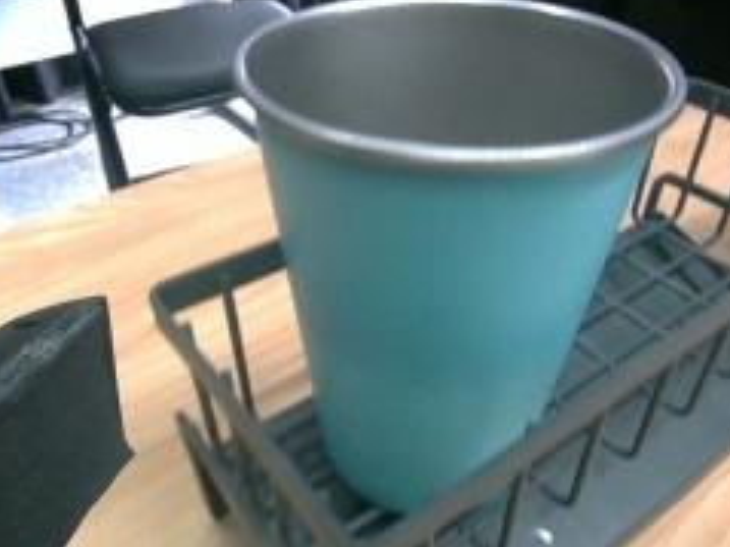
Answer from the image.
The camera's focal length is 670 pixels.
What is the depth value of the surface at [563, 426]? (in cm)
The camera is 13.5 cm from the surface at [563, 426].
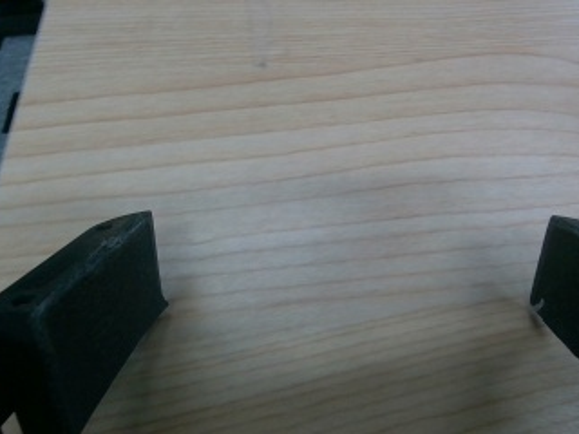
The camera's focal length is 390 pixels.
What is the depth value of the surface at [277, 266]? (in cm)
The camera is 10.3 cm from the surface at [277, 266].
